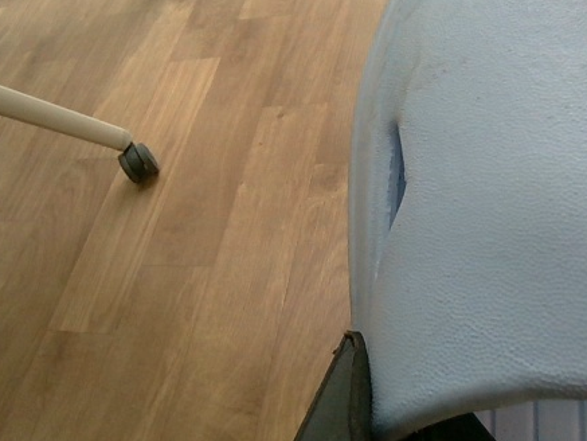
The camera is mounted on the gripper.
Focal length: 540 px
How wide do my fingers need to spread to hold the caster?
A) 2 inches
B) 8 inches
C) 15 inches
D) 4 inches
A) 2 inches
camera to the caster distance pls
A) 32 inches
B) 65 inches
C) 15 inches
A) 32 inches
